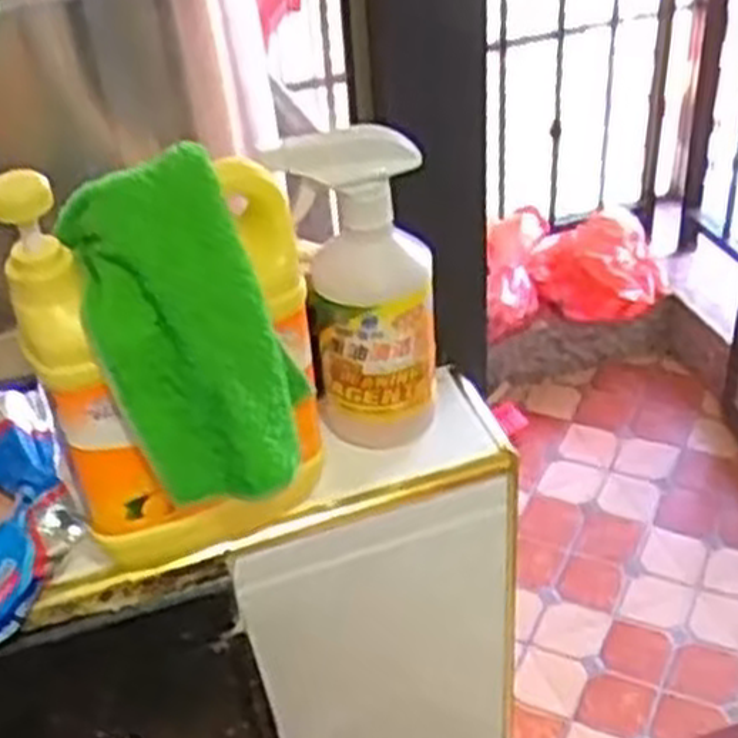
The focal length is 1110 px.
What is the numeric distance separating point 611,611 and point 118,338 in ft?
4.600

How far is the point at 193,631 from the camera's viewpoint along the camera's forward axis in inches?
26.96

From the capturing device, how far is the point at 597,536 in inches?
76.33

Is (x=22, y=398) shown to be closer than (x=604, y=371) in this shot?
Yes

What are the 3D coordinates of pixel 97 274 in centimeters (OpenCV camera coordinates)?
(-13.6, -4.7, 55.8)

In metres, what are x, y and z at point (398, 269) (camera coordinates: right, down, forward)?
(0.018, -0.061, 0.692)

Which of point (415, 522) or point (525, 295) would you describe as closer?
point (415, 522)

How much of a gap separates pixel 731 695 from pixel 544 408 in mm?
719

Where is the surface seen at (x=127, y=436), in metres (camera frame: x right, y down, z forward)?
(-0.126, 0.036, 0.580)

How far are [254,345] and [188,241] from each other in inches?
2.43

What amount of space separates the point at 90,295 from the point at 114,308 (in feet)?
0.051

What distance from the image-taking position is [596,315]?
91.80 inches

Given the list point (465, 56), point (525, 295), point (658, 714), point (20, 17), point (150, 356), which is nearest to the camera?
point (150, 356)

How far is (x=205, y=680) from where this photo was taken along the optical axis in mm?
669

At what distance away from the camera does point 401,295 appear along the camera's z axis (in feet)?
2.255

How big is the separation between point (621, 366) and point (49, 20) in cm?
169.8

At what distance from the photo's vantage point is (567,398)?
223.1cm

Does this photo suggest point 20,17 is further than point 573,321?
No

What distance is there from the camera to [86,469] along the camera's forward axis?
0.606 meters

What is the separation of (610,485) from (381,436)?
1.395 meters

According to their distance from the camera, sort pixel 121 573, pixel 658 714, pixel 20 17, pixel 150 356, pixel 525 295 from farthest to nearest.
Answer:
pixel 525 295, pixel 658 714, pixel 20 17, pixel 121 573, pixel 150 356

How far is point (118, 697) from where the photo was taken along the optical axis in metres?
0.658

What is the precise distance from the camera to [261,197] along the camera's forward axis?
572 millimetres
